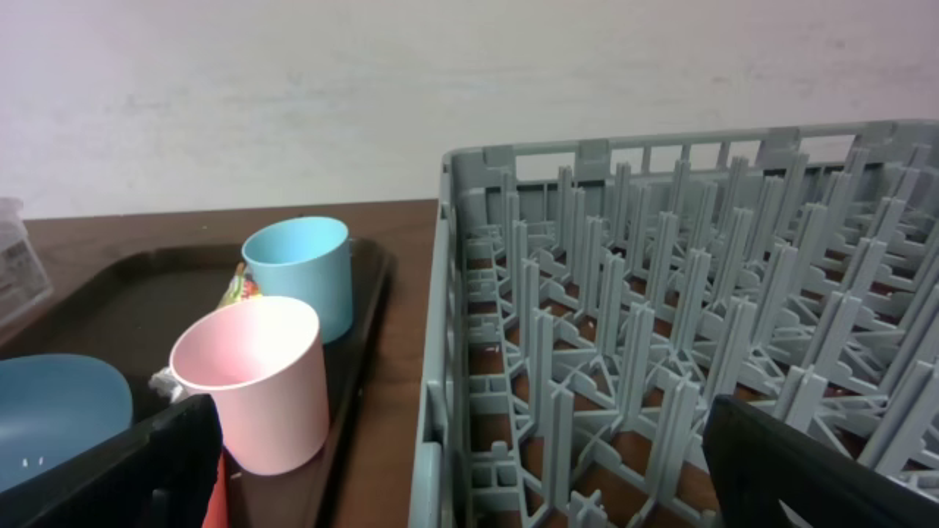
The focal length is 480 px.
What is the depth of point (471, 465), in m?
0.26
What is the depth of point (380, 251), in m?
0.50
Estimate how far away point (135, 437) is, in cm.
7.3
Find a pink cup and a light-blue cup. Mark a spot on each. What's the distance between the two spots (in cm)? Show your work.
Pink cup: pixel (245, 358), depth: about 29.1 cm
Light-blue cup: pixel (288, 272), depth: about 32.7 cm
Gap across the image: about 5.4 cm
Depth gap = 32.7 - 29.1 = 3.6 cm
Total distance = sqrt(gap across the image^2 + depth gap^2) = sqrt(5.4^2 + 3.6^2) = 6.5 cm
